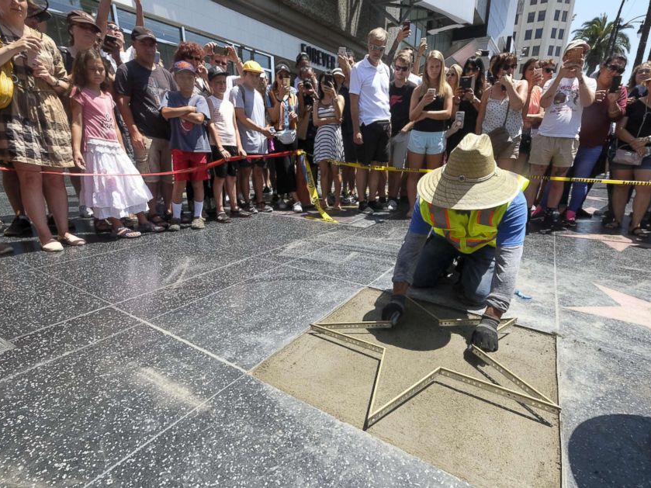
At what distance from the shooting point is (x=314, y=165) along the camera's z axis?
6.34 metres

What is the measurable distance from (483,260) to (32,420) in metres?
2.75

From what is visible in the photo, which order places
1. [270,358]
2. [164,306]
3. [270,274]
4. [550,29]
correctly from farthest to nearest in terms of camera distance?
[550,29] > [270,274] > [164,306] > [270,358]

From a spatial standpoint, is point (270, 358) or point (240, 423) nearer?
point (240, 423)

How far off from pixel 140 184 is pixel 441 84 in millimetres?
3942

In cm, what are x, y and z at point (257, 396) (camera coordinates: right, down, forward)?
(-32, 72, 178)

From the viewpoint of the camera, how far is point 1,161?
12.5ft

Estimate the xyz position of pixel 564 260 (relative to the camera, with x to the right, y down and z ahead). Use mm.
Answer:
(2466, 168, 3766)

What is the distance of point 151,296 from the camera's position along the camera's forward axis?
9.23 ft

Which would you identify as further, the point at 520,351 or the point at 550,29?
the point at 550,29

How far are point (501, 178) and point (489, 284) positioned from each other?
861 millimetres

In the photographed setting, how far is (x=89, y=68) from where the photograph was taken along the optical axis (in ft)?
12.5

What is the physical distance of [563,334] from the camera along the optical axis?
2312mm

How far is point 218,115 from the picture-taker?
503 cm

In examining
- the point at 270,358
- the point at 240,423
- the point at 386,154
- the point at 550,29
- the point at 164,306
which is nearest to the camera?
the point at 240,423

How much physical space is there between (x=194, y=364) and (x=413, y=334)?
50.5 inches

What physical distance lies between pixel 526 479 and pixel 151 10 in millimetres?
11267

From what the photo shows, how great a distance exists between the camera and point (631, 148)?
4.64 m

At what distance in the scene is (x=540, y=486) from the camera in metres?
1.33

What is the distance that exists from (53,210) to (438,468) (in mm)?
4210

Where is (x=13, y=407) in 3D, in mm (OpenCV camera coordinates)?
(-1382, 727, 1714)

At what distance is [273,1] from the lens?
12252mm

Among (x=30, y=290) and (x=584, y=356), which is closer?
(x=584, y=356)
